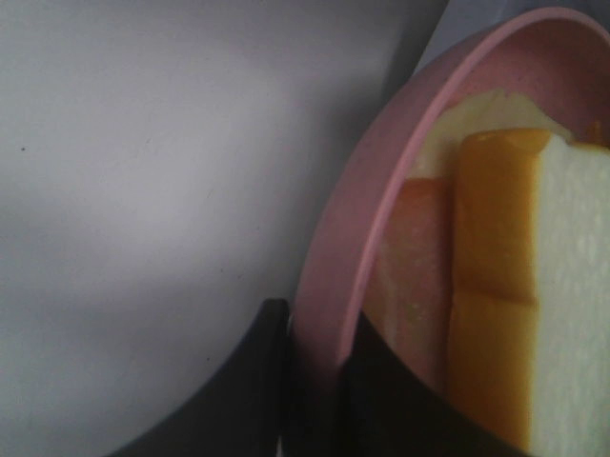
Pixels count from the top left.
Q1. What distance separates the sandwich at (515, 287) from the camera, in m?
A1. ~0.123 m.

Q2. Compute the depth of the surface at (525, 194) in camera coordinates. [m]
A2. ~0.120 m.

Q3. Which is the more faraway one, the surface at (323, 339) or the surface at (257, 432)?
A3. The surface at (323, 339).

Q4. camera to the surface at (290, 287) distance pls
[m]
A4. ~0.226 m.

